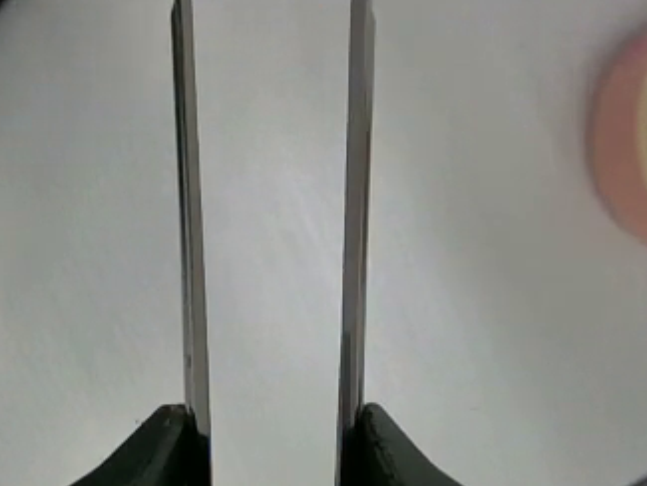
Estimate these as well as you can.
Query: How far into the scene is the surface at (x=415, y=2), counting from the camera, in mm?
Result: About 360 mm.
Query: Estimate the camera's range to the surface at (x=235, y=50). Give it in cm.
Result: Its depth is about 33.3 cm.
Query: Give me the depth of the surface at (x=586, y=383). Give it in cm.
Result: I'd say 39.3 cm.
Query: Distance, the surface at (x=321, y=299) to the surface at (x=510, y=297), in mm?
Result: Best guess: 95 mm.
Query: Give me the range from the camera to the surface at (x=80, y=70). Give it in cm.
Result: Depth: 31.2 cm.
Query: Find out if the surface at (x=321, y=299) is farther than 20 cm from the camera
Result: yes
